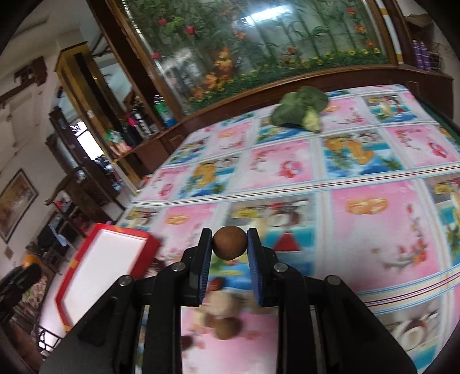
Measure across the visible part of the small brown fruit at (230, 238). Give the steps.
Real span ≈ 2.3 cm
Edge pixels: (230, 225), (230, 260)
Span in pixels = 260 - 225 = 35 px
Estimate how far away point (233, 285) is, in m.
0.17
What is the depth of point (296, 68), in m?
0.91
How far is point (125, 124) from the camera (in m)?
1.79
